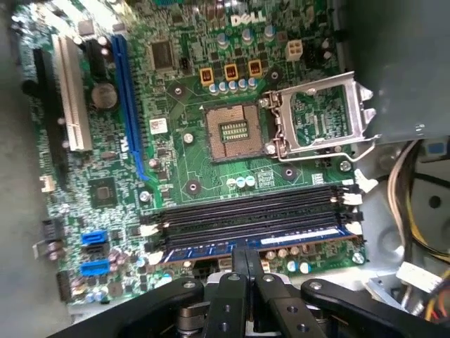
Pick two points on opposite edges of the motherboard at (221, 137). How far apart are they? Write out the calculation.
Physical size ≈ 24.7 cm
Opposite edges: (39, 155), (363, 124)
Size in the image = sqrt((363 - 39)^2 + (155 - 124)^2) = 325 px
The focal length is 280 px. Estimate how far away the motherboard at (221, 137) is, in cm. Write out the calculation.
Distance = focal length * physical size / size in the image = 280 * 24.7 / 325 = 21.3 cm
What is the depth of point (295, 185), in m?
0.21
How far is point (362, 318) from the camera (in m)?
0.09
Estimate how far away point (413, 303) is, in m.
0.20
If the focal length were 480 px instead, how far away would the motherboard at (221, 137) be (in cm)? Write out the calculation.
Distance = focal length * physical size / size in the image = 480 * 24.7 / 325 = 36.5 cm
